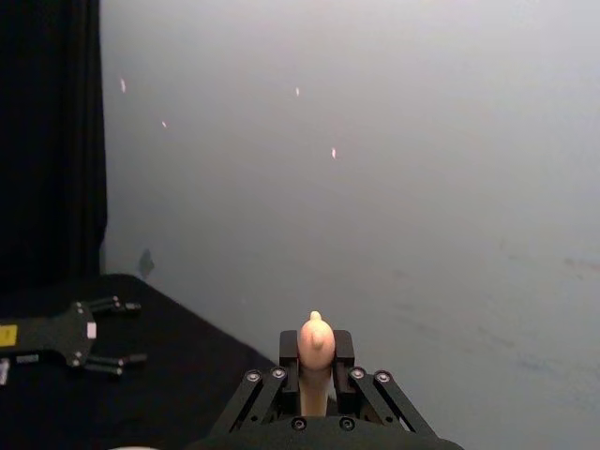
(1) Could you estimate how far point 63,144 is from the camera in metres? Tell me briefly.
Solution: Approximately 0.910 m.
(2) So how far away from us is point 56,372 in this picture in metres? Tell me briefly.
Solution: Close to 0.523 m.
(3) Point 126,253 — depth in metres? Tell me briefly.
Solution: The camera is 0.920 m from point 126,253.
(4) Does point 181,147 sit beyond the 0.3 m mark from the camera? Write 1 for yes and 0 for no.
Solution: 1
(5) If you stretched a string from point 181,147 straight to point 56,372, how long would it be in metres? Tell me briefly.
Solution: ~0.441 m
